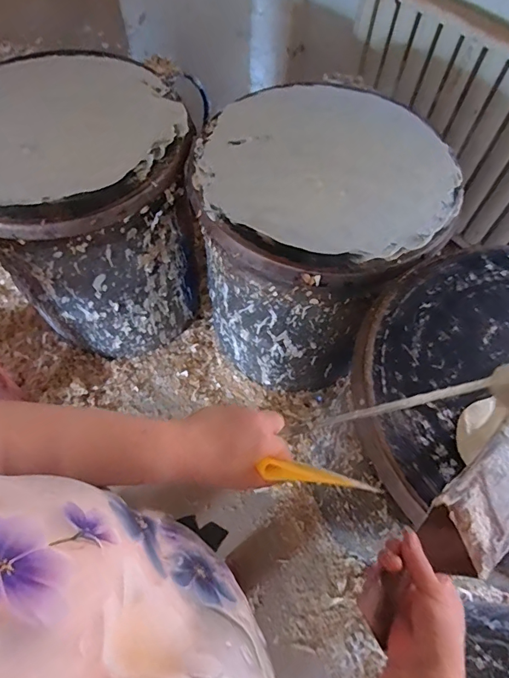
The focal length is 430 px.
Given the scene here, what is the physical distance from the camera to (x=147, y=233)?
3.374ft

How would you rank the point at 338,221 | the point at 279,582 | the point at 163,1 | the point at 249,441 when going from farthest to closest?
the point at 163,1 → the point at 279,582 → the point at 338,221 → the point at 249,441

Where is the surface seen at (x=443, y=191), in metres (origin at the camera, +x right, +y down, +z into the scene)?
(0.389, -0.304, 0.890)

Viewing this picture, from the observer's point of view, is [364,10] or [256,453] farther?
[364,10]

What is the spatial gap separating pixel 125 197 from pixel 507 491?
828 millimetres

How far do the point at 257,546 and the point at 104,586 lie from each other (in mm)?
1110

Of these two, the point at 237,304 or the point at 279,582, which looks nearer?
the point at 237,304

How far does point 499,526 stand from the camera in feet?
1.488

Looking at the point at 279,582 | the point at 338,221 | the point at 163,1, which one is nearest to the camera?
the point at 338,221

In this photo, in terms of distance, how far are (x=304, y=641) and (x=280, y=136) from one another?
4.123 feet

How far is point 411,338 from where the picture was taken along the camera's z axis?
2.378ft

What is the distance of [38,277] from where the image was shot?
1.073 metres

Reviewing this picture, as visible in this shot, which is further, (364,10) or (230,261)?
(364,10)

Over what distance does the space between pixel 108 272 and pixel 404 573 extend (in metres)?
0.924

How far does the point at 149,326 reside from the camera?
136.1 centimetres

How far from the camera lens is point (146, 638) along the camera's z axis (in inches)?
10.35

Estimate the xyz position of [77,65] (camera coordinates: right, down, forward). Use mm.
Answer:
(-442, -682, 1077)

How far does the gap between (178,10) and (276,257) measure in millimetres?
1108

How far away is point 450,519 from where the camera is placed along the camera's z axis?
431mm

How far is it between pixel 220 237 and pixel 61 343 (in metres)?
0.896

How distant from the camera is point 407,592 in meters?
0.404

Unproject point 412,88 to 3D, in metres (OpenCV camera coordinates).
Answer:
(0.456, -0.724, 1.246)

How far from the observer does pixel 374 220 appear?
86.2cm
